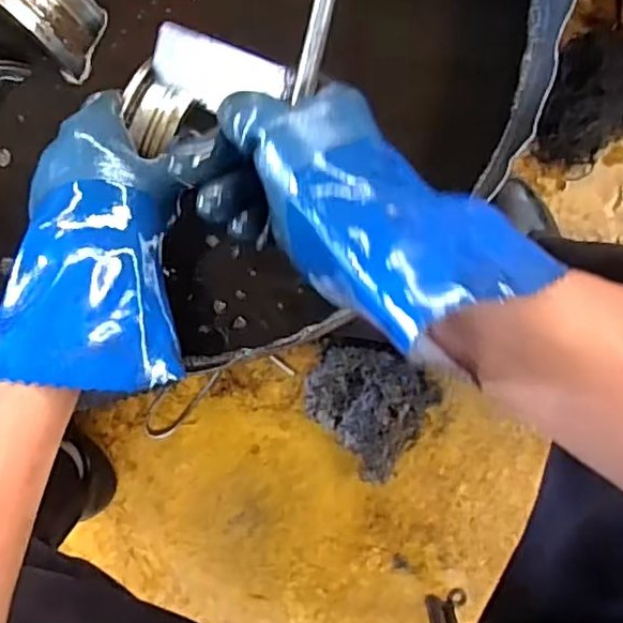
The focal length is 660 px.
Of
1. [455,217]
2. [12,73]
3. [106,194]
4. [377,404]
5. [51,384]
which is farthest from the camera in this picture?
[377,404]

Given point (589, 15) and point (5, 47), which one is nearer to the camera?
point (5, 47)

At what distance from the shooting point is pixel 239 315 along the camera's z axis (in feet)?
1.60

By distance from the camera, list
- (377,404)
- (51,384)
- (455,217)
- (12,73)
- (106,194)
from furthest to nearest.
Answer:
(377,404)
(12,73)
(106,194)
(51,384)
(455,217)

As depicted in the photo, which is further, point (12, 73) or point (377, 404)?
point (377, 404)

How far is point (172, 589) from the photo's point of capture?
0.85 m

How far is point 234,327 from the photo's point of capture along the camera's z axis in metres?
0.49

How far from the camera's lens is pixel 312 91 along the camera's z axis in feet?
1.10

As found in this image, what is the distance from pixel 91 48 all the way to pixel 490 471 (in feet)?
2.24

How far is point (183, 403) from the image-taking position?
836mm

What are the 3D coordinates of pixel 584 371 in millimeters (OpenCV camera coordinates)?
(111, 24, 285)

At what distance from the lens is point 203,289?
486mm

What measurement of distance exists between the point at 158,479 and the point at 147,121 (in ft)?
1.80

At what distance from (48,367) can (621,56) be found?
2.510ft

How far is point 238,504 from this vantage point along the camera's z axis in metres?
0.84

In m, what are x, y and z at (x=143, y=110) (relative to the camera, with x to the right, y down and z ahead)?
(-0.112, -0.133, 0.419)

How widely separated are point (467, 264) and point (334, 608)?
708mm

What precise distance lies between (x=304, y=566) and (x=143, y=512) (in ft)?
0.70

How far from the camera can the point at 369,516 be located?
860 mm

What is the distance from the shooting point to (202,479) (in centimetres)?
83.9

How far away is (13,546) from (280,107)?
25.5cm

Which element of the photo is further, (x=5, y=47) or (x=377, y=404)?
(x=377, y=404)

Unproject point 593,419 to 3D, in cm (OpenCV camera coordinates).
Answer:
(11.9, 4.5, 29.8)
